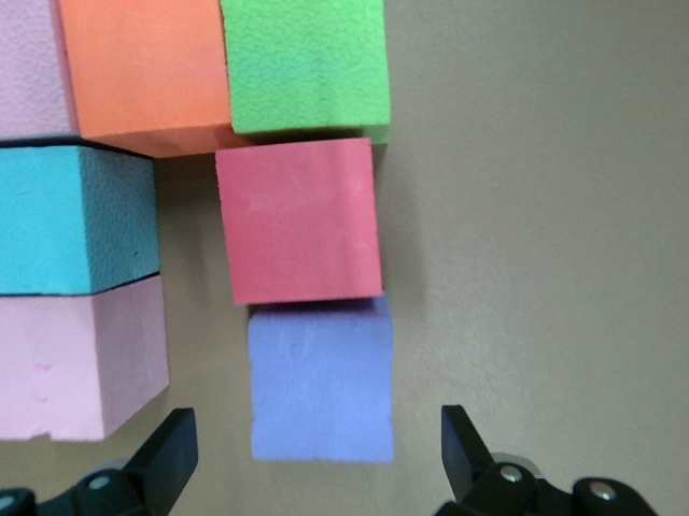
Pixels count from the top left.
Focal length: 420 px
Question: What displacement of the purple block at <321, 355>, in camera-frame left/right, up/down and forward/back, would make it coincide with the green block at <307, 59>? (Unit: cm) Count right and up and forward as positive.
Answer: (-0.4, 10.9, -2.0)

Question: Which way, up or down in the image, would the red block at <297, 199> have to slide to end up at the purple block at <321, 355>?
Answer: down

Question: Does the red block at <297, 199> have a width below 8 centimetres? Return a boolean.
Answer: True

